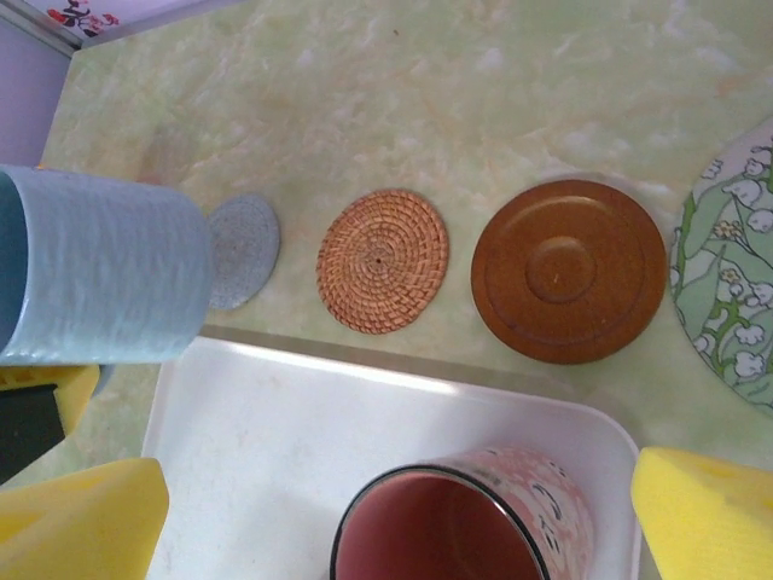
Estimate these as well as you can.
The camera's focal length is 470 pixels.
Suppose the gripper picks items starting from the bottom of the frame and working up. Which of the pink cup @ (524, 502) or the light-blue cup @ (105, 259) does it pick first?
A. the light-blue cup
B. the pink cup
B.
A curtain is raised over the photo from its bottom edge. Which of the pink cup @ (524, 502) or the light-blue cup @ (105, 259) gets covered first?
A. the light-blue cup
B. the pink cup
B.
